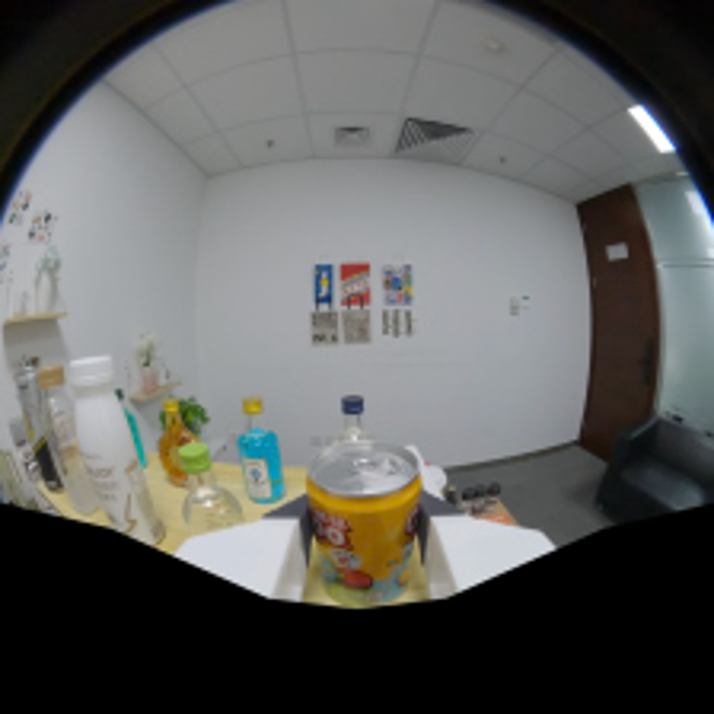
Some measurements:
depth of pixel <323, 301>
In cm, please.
Pixel <323, 301> sits about 189.3 cm away.

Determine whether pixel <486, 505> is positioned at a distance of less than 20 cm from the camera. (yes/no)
No

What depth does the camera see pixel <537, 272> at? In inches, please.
I'd estimate 76.3 in.

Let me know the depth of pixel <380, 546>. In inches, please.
About 3.7 in.

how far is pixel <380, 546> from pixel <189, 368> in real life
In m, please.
About 2.112 m, straight-line.

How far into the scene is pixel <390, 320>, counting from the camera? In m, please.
Looks like 1.928 m.

